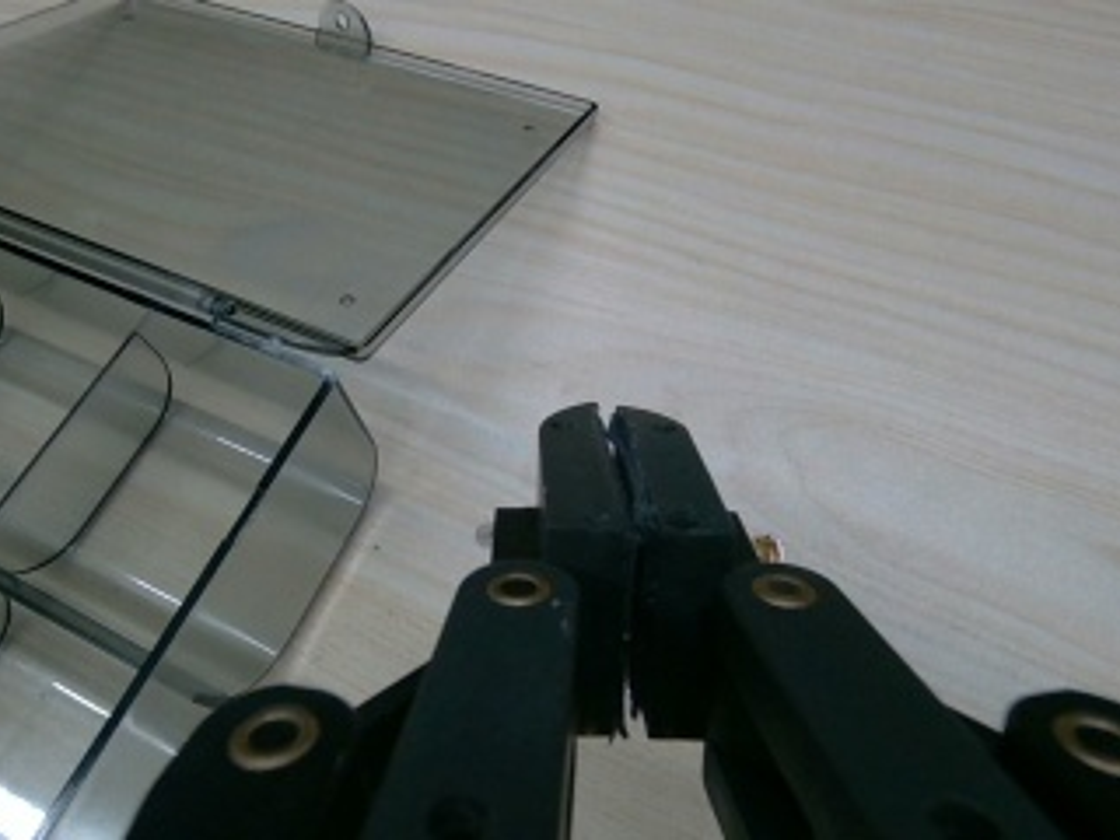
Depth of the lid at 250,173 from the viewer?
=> About 22.7 cm.
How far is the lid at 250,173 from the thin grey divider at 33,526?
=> About 11.5 cm.
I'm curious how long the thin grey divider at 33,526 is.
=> About 6.1 cm.
